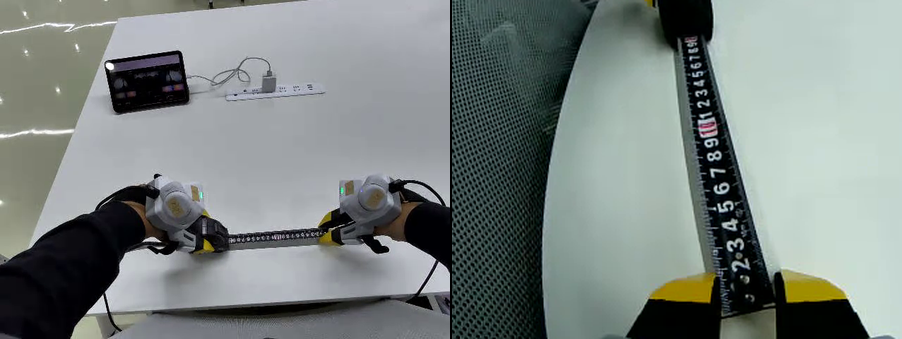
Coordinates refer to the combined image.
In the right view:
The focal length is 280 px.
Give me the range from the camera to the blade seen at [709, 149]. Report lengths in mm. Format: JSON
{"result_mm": 159}
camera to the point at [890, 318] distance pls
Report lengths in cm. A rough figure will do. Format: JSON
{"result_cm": 10}
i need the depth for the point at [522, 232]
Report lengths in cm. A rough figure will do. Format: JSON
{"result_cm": 18}
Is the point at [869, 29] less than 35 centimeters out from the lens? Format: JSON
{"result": true}
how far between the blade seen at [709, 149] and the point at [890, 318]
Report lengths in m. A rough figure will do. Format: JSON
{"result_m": 0.14}
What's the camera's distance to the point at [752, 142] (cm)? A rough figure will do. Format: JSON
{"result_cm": 17}
